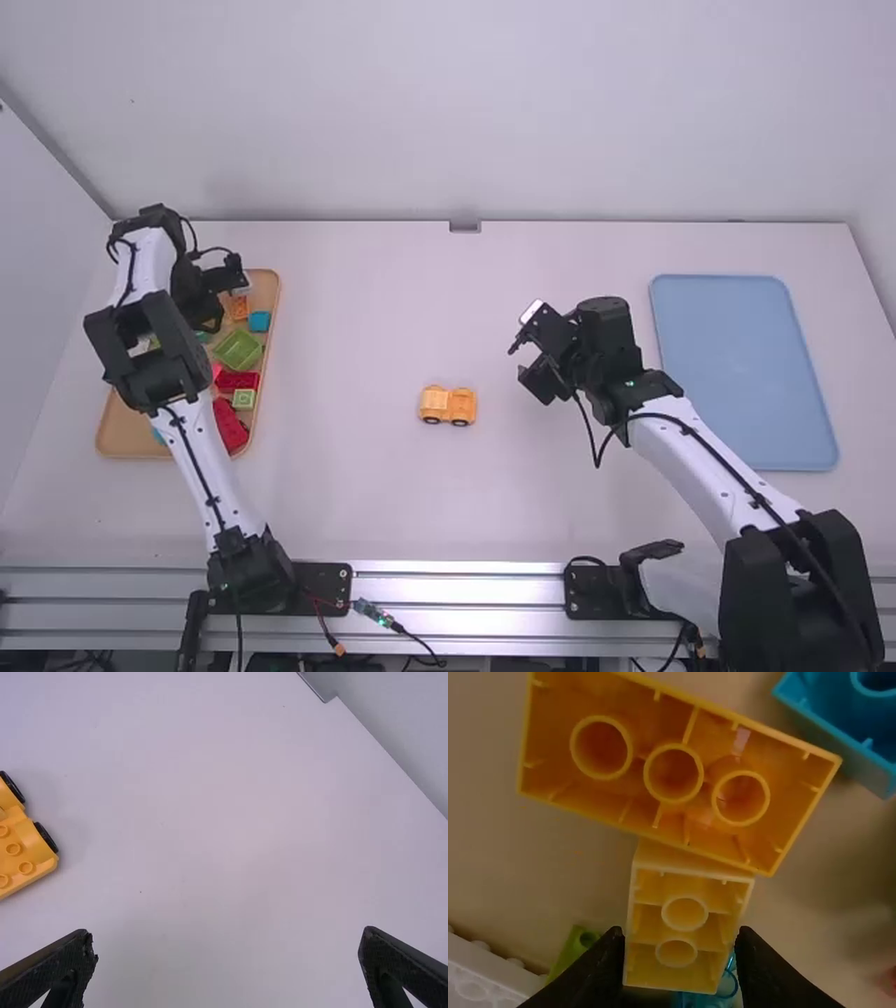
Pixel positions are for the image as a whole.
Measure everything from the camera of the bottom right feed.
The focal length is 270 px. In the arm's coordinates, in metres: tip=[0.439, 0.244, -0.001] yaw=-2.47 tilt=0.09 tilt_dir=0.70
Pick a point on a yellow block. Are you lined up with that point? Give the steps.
Yellow block: at (683, 932)
Where the gripper would land: (679, 941)
Offset right in the picture: about 0.002 m
Offset up in the picture: about 0.012 m
Picture right, in the arm's axes = (cos(yaw), sin(yaw)) = (cos(-2.47), sin(-2.47)) = (-0.783, -0.622)
Picture up, in the arm's axes = (-sin(yaw), cos(yaw)) = (0.622, -0.783)
Move = offset right * picture right + offset up * picture up = 0.002 * (-0.783, -0.622) + 0.012 * (0.622, -0.783) = (0.006, -0.011) m
Goal = tip + move = (0.439, 0.244) + (0.006, -0.011) = (0.445, 0.233) m
Distance to move = sqrt(0.006^2 + (-0.011)^2) = 0.013 m
Lined up (within 0.02 m)? 0.013 < 0.02, so yes
